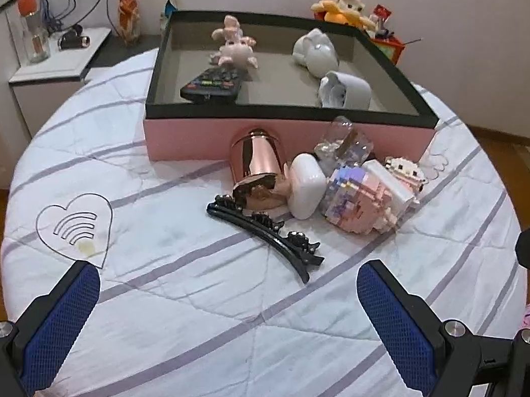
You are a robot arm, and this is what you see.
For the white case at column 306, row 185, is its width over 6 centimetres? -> No.
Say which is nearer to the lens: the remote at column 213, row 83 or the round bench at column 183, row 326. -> The round bench.
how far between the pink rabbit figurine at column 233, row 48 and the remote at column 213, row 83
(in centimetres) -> 12.8 centimetres.
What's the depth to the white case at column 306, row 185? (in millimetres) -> 223 millimetres.
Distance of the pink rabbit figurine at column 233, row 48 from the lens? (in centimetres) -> 35.0 centimetres.
